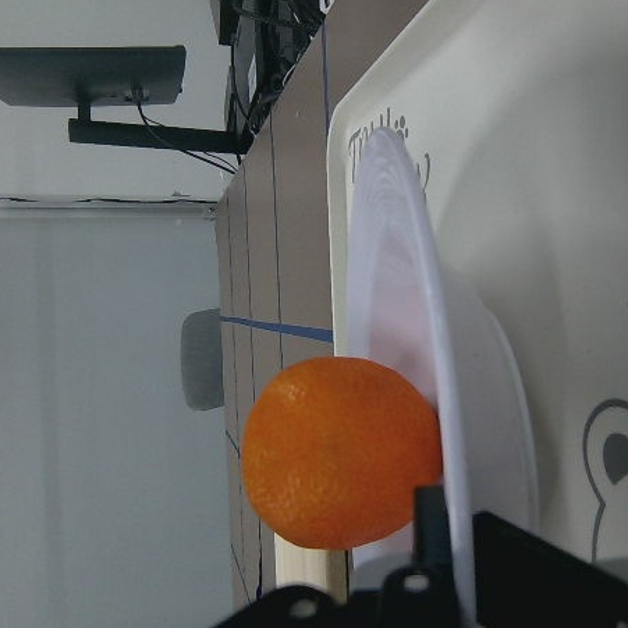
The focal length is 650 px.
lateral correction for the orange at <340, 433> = left
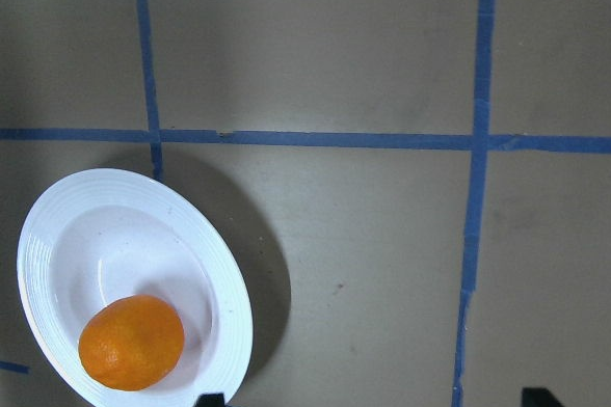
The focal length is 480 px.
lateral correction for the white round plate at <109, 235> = left
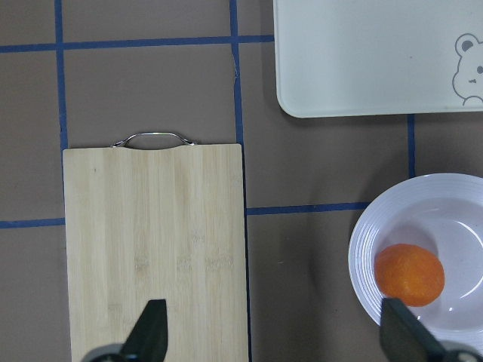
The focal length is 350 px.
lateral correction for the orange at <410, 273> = right
